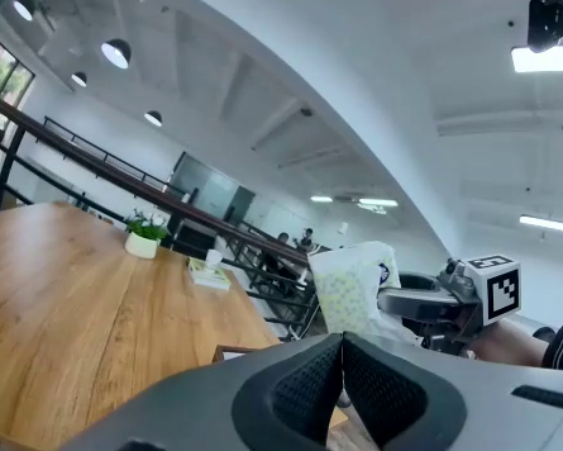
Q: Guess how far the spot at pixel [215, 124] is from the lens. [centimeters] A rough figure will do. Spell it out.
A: six hundred forty-two centimetres
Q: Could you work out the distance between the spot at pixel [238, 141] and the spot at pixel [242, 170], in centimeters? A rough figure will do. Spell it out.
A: one hundred five centimetres
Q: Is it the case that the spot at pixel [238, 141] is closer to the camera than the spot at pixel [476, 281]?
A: no
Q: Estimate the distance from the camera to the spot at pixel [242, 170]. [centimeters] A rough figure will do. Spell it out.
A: seven hundred twenty-five centimetres
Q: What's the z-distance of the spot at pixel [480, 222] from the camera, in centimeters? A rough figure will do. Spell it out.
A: three hundred two centimetres
